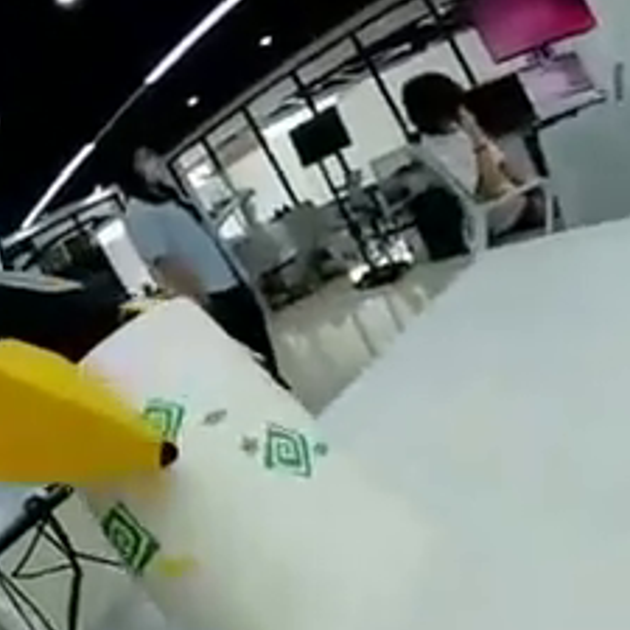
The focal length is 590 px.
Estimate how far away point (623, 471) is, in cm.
35.0
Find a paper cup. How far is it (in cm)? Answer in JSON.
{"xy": [267, 547], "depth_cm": 11.5}
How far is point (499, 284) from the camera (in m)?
0.850
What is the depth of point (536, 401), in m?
0.499
